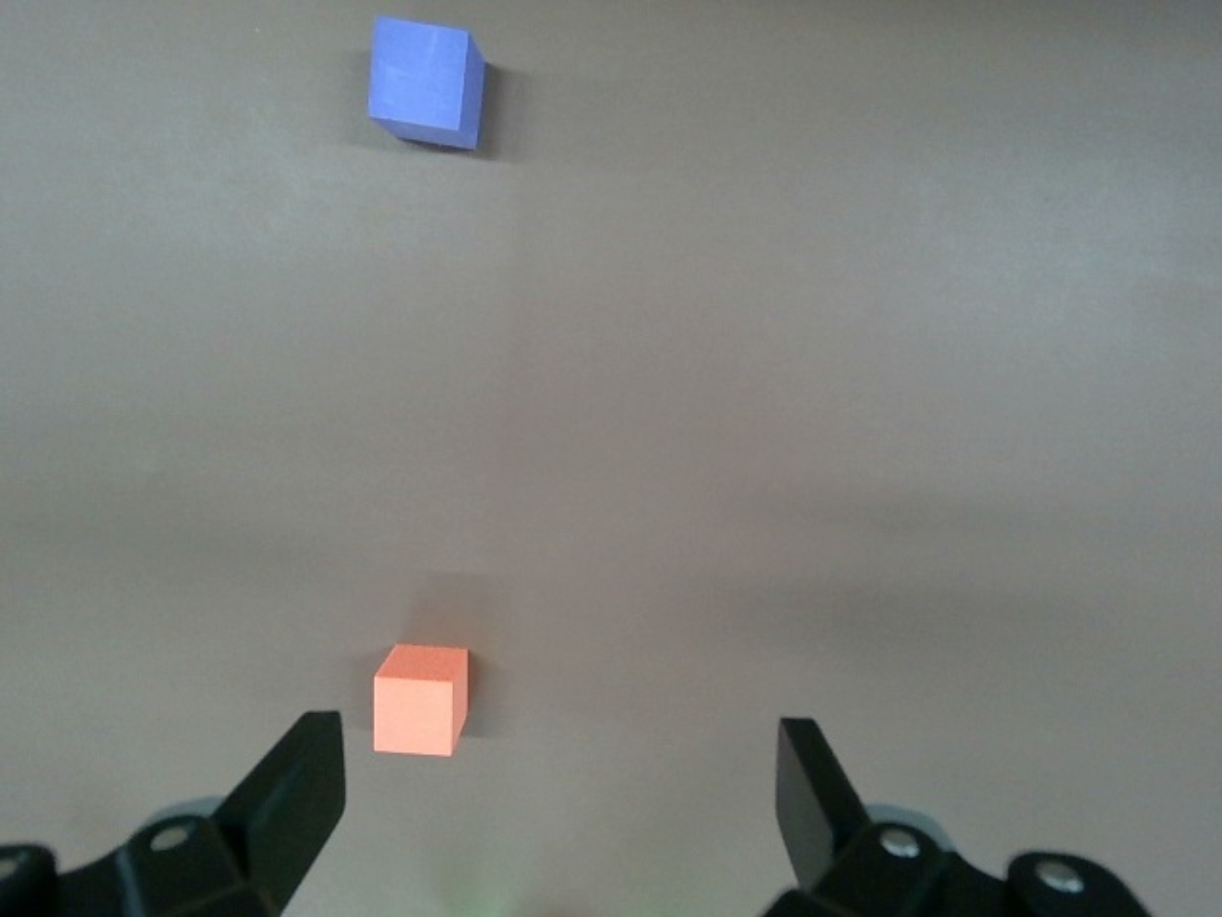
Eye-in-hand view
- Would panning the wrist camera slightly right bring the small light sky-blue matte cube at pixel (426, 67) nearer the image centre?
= no
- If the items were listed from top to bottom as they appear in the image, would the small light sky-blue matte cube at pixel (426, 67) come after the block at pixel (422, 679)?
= no
